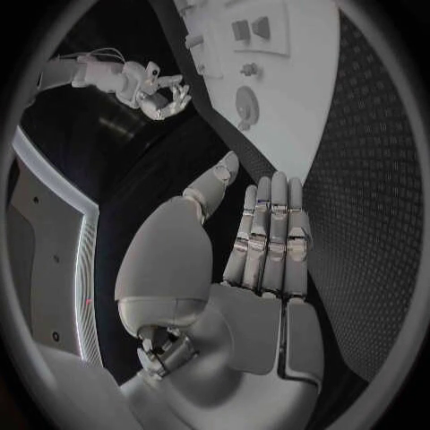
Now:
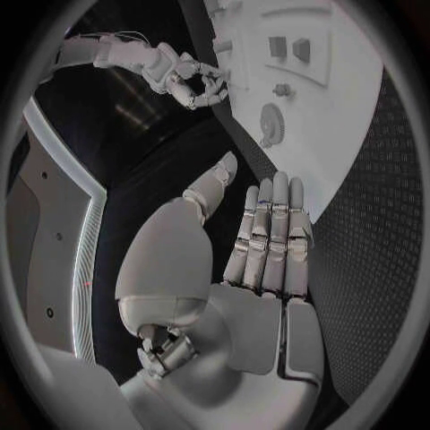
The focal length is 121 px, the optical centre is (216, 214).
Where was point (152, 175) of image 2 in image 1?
[142, 181]
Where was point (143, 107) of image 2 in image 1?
[126, 116]
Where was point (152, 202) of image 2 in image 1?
[145, 208]
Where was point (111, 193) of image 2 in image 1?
[103, 207]
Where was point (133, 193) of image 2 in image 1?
[125, 203]
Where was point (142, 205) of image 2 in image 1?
[135, 213]
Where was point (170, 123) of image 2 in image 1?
[155, 127]
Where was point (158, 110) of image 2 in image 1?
[141, 117]
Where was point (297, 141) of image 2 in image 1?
[272, 116]
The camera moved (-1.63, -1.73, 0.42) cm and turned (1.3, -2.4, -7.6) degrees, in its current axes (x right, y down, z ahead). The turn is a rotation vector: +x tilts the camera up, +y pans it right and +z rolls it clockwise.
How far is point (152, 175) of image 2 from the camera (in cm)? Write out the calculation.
Same point in image 1: (142, 181)
Lens distortion: too large to triangulate
Estimated depth ≈ 123.8 cm
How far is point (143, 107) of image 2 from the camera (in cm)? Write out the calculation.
Same point in image 1: (126, 116)
Lens distortion: too large to triangulate
Estimated depth ≈ 97.2 cm
